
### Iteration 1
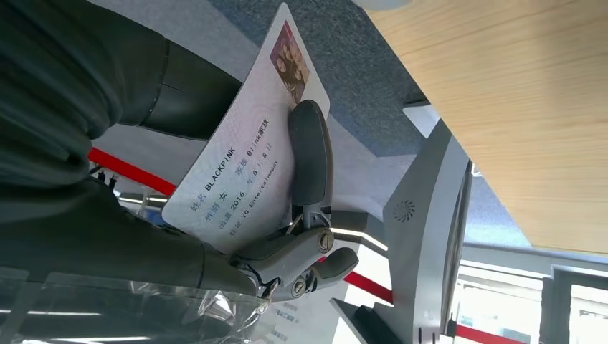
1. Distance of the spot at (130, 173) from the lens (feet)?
2.0
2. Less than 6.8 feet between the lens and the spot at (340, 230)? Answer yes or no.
no

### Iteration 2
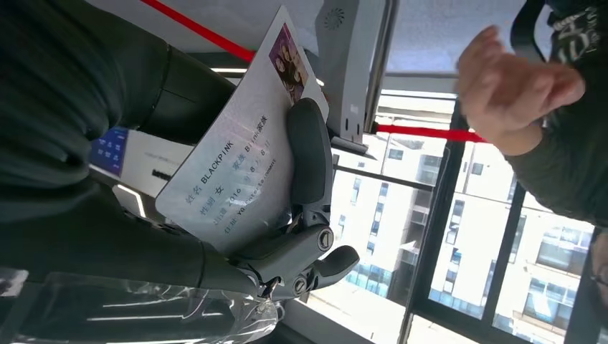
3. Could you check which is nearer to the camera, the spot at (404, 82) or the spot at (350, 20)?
spot at (350, 20)
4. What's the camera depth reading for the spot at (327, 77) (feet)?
4.1
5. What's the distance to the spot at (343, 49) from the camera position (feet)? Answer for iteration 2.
4.0
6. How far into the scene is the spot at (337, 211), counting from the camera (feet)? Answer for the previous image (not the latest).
11.9
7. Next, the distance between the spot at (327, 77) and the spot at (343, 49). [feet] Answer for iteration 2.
0.4
